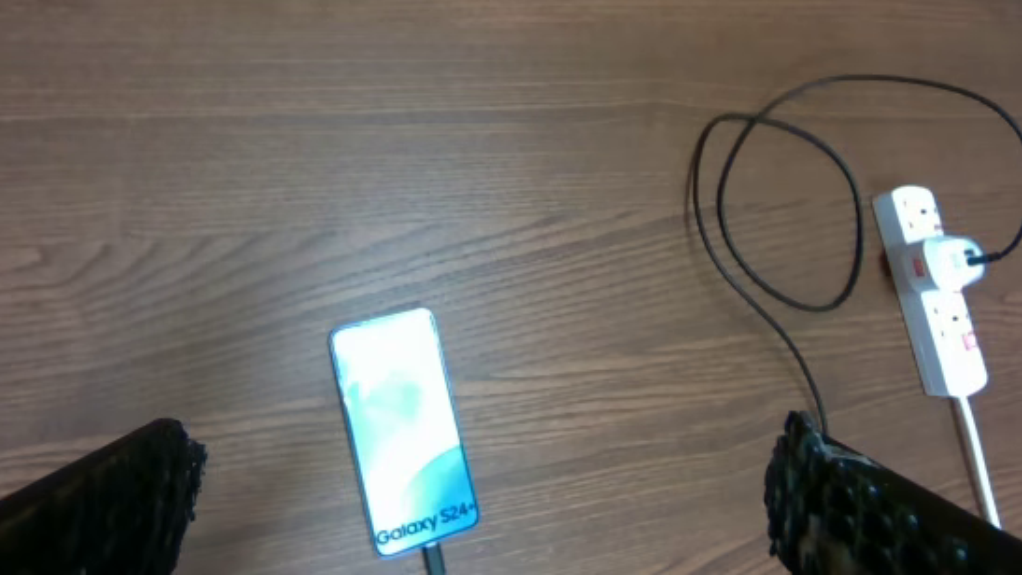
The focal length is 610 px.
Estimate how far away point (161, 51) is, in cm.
43.9
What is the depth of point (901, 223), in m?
0.593
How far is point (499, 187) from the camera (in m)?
0.498
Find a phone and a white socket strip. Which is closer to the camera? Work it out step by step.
Phone: at (387, 357), depth ≈ 43.4 cm
White socket strip: at (948, 353), depth ≈ 57.7 cm
Depths: 43.4 < 57.7
Closer to the camera: phone
